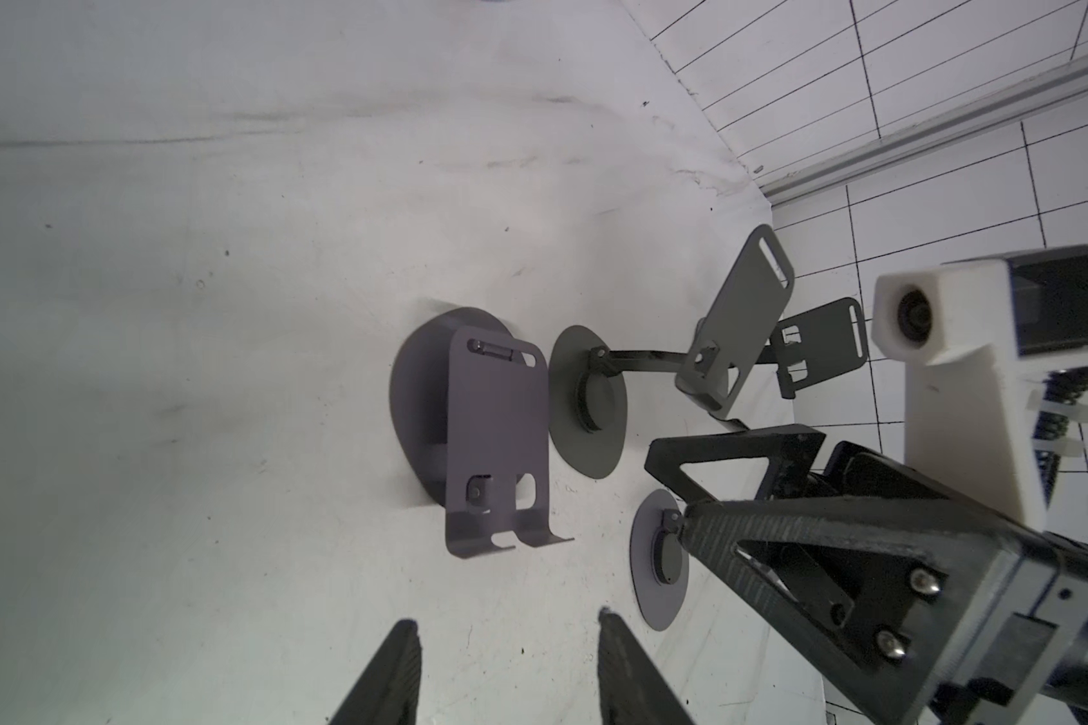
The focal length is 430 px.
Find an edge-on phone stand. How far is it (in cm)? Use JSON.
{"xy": [467, 384], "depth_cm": 16.9}
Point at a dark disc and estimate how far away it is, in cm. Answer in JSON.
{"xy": [588, 449], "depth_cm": 25.5}
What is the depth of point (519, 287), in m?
0.227
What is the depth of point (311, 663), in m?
0.136
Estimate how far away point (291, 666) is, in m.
0.132
